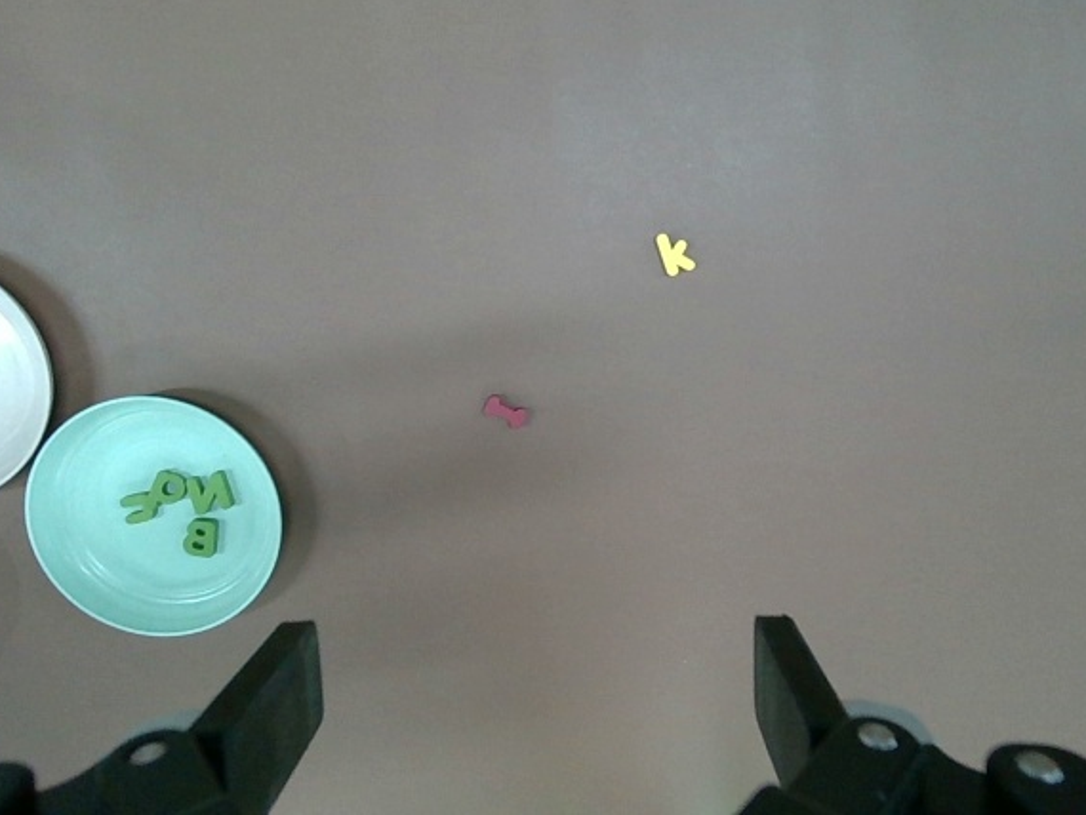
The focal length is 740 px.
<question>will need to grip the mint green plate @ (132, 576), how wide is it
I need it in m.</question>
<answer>0.197 metres</answer>
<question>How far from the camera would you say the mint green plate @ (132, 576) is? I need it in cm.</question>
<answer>60.0 centimetres</answer>
